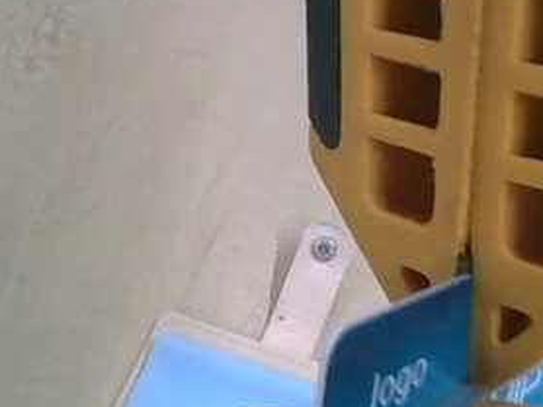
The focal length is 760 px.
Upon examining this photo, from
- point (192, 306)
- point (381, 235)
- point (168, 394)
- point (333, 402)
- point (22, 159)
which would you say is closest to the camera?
point (333, 402)

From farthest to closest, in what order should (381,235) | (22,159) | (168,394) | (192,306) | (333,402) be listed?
(22,159)
(192,306)
(168,394)
(381,235)
(333,402)

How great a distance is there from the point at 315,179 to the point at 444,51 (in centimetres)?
28.0

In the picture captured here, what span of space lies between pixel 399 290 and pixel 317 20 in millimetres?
38

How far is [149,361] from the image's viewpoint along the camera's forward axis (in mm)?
317

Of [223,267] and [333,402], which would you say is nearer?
[333,402]

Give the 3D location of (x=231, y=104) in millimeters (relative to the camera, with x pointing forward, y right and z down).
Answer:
(391, -19, -50)

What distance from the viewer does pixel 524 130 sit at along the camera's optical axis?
0.279 ft

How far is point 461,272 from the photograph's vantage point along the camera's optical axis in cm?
9.6

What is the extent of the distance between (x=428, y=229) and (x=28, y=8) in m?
0.377

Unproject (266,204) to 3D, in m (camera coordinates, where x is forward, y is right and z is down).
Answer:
(0.359, -0.001, 0.000)

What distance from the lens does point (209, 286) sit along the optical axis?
1.106 ft

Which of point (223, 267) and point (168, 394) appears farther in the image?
point (223, 267)

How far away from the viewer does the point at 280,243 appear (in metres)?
0.348

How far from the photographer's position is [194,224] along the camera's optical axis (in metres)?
0.353

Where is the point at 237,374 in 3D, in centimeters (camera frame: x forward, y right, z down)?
(31.4, -1.3, 6.8)

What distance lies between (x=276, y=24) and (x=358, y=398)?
0.362 metres

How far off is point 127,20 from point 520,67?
1.197 ft

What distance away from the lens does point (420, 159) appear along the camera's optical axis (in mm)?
102

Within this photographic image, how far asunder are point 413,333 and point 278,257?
26.0 cm

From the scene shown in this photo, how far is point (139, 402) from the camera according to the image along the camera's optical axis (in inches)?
12.11

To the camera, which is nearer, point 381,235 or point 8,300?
point 381,235

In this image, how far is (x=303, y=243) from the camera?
345 millimetres
